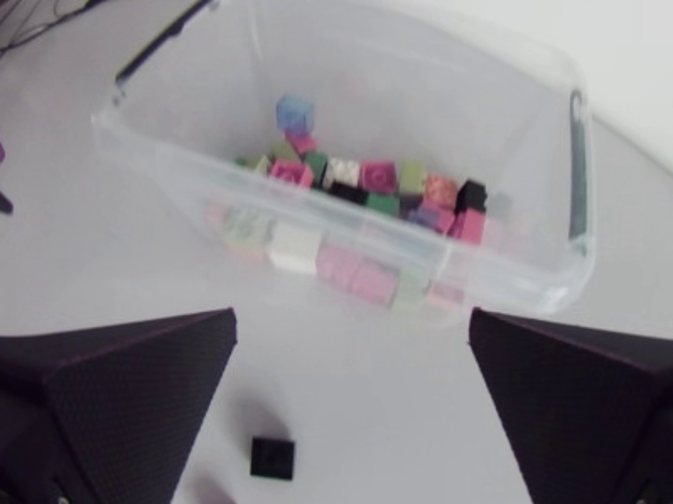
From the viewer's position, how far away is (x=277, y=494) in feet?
0.84

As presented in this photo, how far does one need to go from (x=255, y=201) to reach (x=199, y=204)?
0.365ft

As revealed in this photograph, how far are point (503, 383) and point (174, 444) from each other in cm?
7.8

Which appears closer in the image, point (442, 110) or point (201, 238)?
point (442, 110)

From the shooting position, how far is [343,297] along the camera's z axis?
32.6 centimetres

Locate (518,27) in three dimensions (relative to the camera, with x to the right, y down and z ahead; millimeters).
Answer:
(247, -303, 415)

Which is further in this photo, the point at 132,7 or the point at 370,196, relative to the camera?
the point at 132,7

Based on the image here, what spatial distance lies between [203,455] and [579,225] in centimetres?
31.0

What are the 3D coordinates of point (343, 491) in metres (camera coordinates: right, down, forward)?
(0.003, 0.188, 0.259)

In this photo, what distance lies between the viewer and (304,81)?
0.32 metres

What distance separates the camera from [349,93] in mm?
313

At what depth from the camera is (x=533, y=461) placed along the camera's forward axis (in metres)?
0.07

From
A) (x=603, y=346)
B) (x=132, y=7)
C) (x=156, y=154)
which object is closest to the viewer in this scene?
(x=603, y=346)

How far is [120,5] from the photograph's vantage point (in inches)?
22.14

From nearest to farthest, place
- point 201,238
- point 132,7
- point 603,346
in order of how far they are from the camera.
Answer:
point 603,346 < point 201,238 < point 132,7

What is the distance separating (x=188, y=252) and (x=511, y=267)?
290 millimetres

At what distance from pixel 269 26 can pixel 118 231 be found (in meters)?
0.25

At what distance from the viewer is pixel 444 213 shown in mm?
323

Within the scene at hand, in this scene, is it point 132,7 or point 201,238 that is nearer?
point 201,238

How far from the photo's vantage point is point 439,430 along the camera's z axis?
27.8cm

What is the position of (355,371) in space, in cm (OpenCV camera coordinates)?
(1.4, 9.7, 30.0)

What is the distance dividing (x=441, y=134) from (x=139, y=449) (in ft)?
1.04

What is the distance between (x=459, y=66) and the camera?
0.829ft
